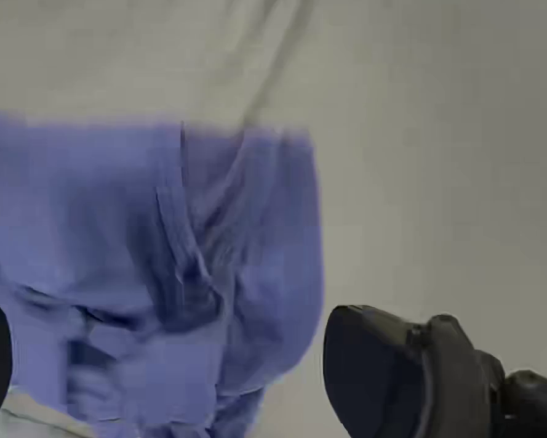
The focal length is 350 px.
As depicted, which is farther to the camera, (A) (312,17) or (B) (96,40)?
(A) (312,17)

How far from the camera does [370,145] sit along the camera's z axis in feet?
0.877

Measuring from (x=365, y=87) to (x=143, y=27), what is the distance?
191 mm

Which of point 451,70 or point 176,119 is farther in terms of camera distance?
point 451,70

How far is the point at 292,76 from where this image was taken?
26.2 cm

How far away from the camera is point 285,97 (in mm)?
256

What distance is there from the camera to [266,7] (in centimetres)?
26.9

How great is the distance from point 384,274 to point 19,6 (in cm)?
38.0

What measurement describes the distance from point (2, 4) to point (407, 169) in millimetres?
390

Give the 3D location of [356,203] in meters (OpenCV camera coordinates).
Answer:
(0.061, -0.009, 0.255)

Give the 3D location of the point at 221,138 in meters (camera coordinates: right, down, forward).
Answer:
(-0.034, -0.054, 0.232)

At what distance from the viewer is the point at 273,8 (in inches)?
10.66

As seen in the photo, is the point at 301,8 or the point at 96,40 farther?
the point at 301,8

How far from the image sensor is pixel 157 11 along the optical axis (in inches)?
9.57

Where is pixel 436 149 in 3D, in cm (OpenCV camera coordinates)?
(14.3, -5.2, 28.5)

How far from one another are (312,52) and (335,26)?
42 millimetres

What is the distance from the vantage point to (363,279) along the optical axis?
0.803ft

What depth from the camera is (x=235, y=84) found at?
0.812 ft

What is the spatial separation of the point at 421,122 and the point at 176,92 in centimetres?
20.7

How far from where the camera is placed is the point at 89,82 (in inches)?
8.57
